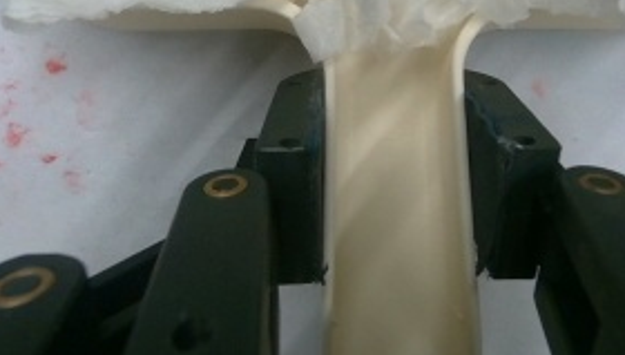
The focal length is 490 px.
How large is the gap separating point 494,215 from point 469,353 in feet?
0.082

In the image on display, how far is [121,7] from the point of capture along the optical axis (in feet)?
0.252

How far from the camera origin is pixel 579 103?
108 millimetres

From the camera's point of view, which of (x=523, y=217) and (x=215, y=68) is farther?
(x=215, y=68)

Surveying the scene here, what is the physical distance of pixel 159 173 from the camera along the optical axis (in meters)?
0.114

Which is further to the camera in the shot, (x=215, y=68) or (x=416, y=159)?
(x=215, y=68)

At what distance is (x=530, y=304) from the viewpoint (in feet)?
0.356

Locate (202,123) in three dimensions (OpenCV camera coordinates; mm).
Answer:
(-25, -12, 113)

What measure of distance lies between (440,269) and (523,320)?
0.037 meters

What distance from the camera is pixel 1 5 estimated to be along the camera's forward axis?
0.381ft

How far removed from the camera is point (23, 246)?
11.6cm

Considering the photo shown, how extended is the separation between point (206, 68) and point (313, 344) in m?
0.067

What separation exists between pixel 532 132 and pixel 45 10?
7.7 cm

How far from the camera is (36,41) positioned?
116 millimetres

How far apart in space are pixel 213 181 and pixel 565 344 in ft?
0.184

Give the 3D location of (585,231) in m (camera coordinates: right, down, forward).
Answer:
(0.034, 0.007, 0.058)

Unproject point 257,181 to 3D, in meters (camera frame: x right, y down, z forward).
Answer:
(-0.008, 0.001, 0.074)

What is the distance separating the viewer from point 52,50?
115 mm

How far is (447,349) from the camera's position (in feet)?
0.280

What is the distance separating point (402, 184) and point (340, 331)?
2.8 centimetres
